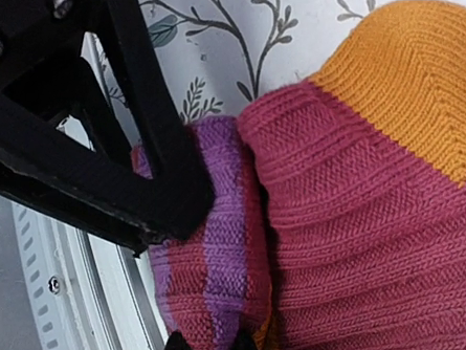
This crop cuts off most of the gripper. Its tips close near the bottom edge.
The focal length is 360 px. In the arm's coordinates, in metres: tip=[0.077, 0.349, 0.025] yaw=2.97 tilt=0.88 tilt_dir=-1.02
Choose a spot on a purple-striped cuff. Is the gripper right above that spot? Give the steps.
Purple-striped cuff: pixel (226, 227)
Going straight down, the gripper lands at: (244, 330)
Error right in the picture ≈ 0.011 m, after correcting for the viewing angle (in raw pixels, the point is left of the landing spot)
Error up in the picture ≈ 0.034 m
Picture right, in the arm's axes = (cos(yaw), sin(yaw)) = (cos(2.97), sin(2.97)) = (-0.985, 0.171)
Picture up, in the arm's axes = (-sin(yaw), cos(yaw)) = (-0.171, -0.985)
Move = error right * picture right + error up * picture up = 0.011 * (-0.985, 0.171) + 0.034 * (-0.171, -0.985) = (-0.017, -0.032) m
Goal = tip + move = (0.077, 0.349) + (-0.017, -0.032) = (0.060, 0.317) m
Length of the move = sqrt((-0.017)^2 + (-0.032)^2) = 0.036 m
Lined up (within 0.02 m)? 0.036 >= 0.02, so no
